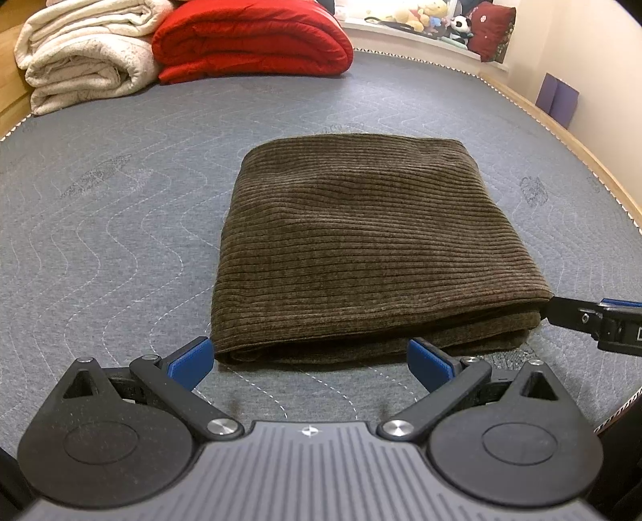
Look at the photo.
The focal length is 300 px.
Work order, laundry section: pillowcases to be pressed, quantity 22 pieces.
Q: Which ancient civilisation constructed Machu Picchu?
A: The Inca civilisation
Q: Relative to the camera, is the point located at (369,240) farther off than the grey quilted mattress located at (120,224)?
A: No
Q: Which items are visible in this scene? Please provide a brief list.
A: Folded brown fabric, bedding, mattress, plush toys, gripper
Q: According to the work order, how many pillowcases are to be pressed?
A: The work order specifies 22 pillowcases.
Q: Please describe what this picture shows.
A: A gripper with blue-tipped fingers faces a folded brown ribbed cloth on a grey quilted mattress, with folded bedding and plush toys in the background.
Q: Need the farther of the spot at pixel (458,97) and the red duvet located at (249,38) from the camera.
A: The spot at pixel (458,97)
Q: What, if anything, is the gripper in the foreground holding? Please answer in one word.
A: Nothing
